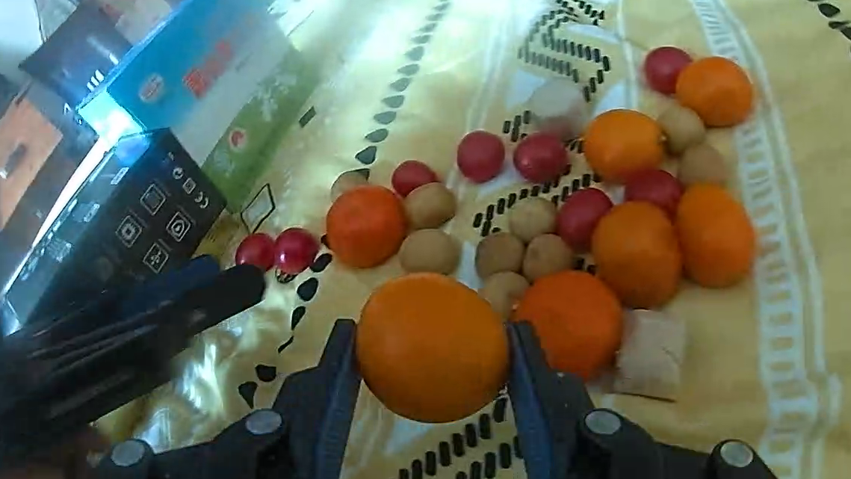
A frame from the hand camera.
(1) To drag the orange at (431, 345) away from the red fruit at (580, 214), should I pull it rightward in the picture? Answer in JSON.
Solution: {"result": "no"}
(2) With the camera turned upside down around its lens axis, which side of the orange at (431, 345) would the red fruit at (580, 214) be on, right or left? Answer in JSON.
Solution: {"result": "left"}
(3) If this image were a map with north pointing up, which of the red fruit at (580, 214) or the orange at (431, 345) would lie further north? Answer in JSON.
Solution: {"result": "the red fruit"}
